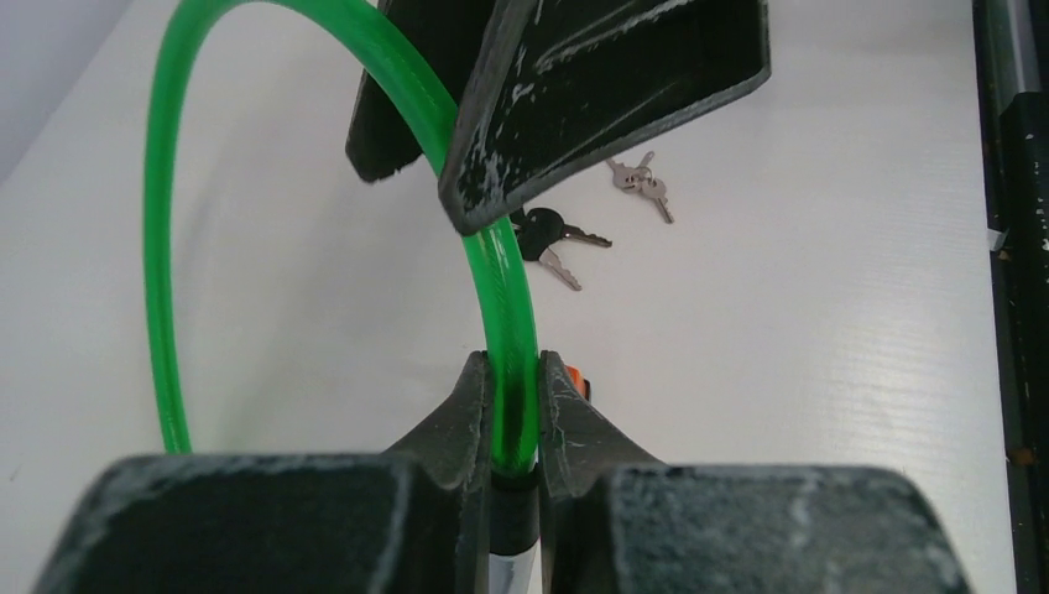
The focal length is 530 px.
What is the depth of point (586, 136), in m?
0.12
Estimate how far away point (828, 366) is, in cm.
26.2
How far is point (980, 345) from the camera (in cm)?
25.2
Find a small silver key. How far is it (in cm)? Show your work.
Pixel: (548, 259)
Opposite edges: (542, 253), (580, 290)
Size in pixels = √((580 - 542)² + (290 - 253)²) = 53 px
Physical size ≈ 3.2 cm
Depth = focal length × physical size / size in pixels = 530 × 3.2 / 53 = 32.0 cm
